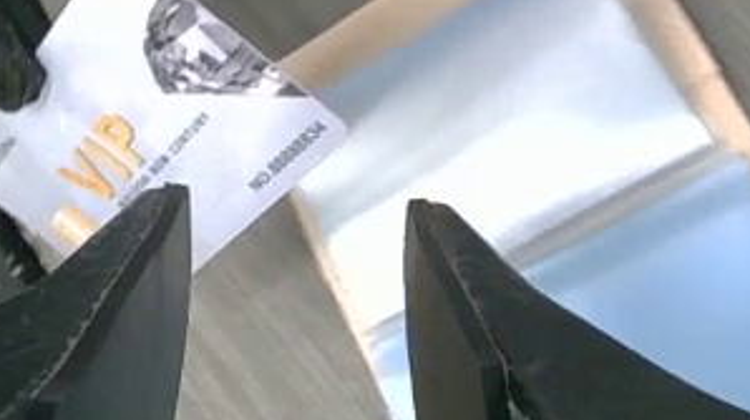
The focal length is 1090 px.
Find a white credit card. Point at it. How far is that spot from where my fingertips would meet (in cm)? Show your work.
Where the fingertips would meet: pixel (285, 215), depth ≈ 14.9 cm
White credit card: pixel (172, 106), depth ≈ 20.1 cm
Forward = object depth - fingertip depth = 20.1 - 14.9 = 5.2 cm
Right of the fingertips ≈ -2.2 cm
Down from the fingertips ≈ -1.4 cm
Straight-line distance = √(forward² + right² + down²) = √(5.2² + (-2.2)² + (-1.4)²) = 5.8 cm
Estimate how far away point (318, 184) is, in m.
0.27
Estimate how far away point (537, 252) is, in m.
0.24
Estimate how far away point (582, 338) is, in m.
0.09
